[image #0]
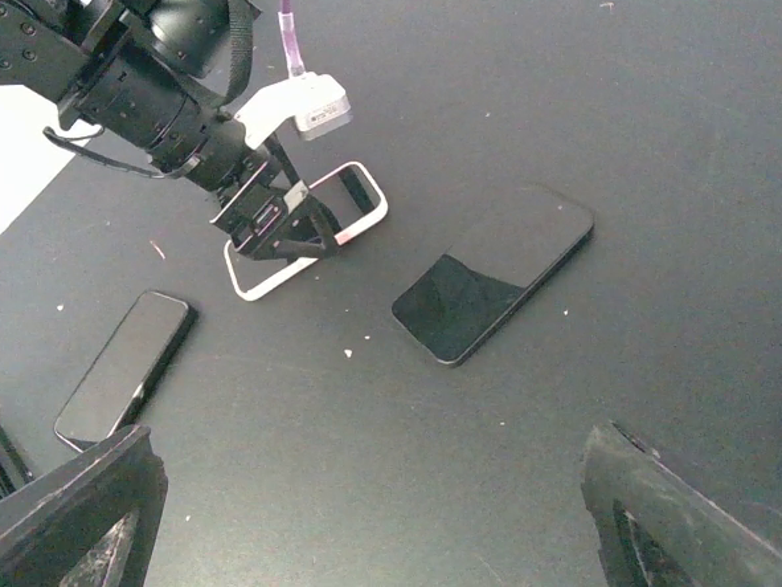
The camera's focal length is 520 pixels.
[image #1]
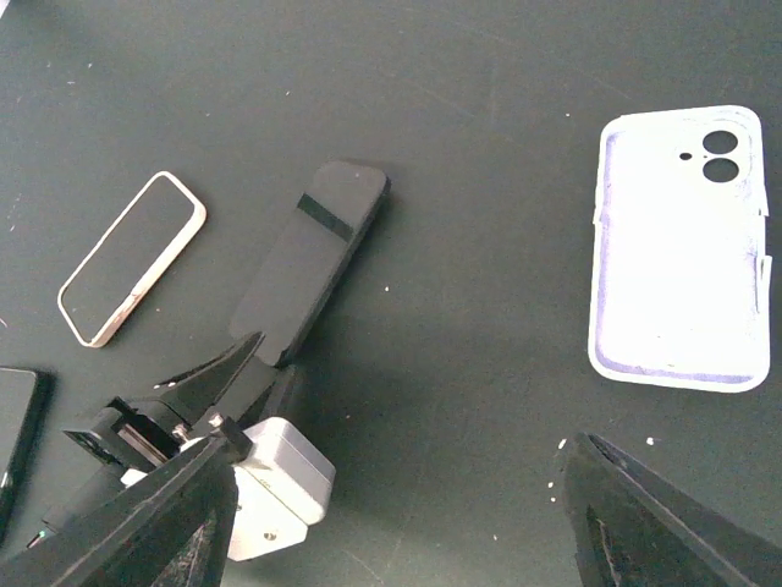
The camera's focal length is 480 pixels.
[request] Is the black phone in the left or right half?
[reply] left
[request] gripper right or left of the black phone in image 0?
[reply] left
